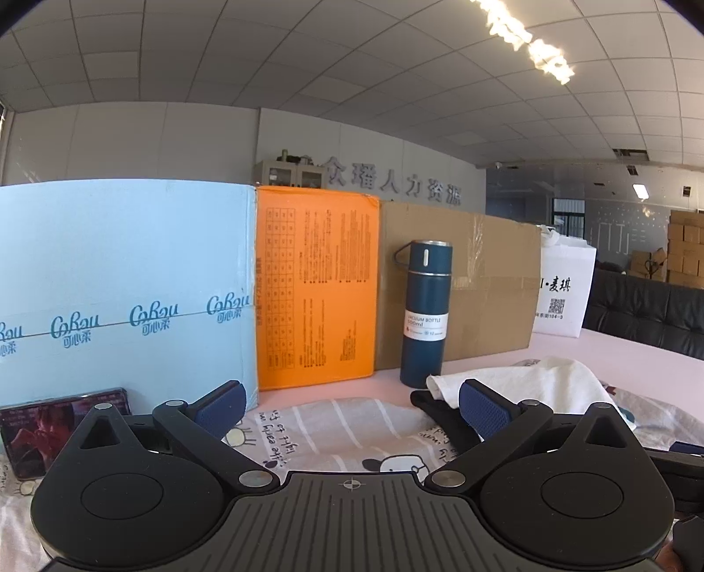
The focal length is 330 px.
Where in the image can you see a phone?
(62,425)

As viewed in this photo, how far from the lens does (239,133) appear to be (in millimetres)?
3553

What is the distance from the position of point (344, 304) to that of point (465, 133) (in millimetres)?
4710

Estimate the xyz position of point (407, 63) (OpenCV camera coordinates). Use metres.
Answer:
(0.504, -2.230, 2.453)

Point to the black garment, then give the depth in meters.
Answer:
(436, 412), 0.364 meters

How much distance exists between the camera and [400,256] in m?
0.52

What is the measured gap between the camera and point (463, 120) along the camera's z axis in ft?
12.12

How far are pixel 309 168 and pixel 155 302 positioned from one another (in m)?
3.82

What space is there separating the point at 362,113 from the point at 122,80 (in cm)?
301.8

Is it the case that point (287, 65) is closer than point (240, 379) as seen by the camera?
No

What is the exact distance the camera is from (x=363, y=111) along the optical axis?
3757mm

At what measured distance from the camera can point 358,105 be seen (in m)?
3.58

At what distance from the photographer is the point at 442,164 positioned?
5.30 meters

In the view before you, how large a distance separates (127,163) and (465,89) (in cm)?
386.3

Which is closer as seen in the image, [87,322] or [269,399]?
[87,322]

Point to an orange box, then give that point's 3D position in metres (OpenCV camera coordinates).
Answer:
(317, 291), at (-0.051, -0.016, 0.465)

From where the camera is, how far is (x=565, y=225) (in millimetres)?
5598

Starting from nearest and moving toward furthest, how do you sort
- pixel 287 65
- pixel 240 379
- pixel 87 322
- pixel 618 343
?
pixel 87 322
pixel 240 379
pixel 618 343
pixel 287 65

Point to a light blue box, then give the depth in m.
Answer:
(123, 291), 0.262 m

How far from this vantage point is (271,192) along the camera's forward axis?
16.26 inches

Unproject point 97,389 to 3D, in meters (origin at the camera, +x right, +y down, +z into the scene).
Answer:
(-0.255, 0.087, 0.246)

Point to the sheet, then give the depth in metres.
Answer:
(335, 423), 0.364 metres

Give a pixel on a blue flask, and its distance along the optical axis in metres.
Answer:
(425,313), 0.467 metres
